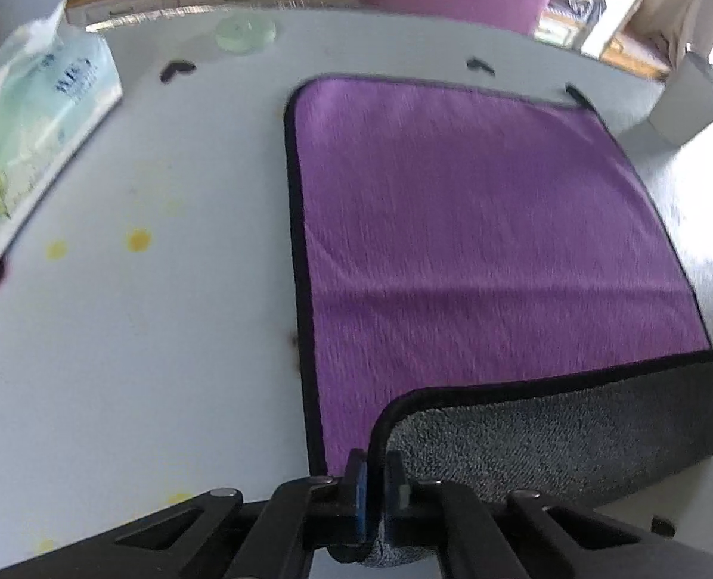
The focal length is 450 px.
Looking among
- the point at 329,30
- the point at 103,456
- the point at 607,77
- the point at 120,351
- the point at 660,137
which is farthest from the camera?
the point at 607,77

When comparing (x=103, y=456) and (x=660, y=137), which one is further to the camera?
(x=660, y=137)

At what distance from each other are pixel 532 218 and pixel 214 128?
212 mm

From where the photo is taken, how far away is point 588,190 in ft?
0.971

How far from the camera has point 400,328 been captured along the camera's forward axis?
0.704ft

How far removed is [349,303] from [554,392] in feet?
0.343

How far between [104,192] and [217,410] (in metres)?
0.151

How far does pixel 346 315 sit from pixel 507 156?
17.4 cm

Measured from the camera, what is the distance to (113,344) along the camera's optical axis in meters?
0.190

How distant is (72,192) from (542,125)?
0.343 m

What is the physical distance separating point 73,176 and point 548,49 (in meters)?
0.475

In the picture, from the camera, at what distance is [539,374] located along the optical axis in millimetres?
216

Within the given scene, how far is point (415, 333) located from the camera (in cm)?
21.4

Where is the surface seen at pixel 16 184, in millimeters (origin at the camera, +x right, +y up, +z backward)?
(-187, 66, -189)

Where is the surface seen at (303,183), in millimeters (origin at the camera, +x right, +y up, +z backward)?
(-30, 61, -249)

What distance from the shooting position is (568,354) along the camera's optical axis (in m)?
0.225

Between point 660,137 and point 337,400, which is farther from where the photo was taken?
point 660,137

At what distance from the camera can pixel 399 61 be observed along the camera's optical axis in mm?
338

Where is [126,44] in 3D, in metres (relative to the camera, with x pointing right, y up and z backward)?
(-0.199, 0.221, -0.308)

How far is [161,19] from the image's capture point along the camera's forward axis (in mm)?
332

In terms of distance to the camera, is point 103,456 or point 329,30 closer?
point 103,456

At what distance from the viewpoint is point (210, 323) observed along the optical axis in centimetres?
20.4

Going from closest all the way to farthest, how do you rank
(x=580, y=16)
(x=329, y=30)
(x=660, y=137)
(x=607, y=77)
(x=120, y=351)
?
(x=120, y=351)
(x=329, y=30)
(x=660, y=137)
(x=607, y=77)
(x=580, y=16)
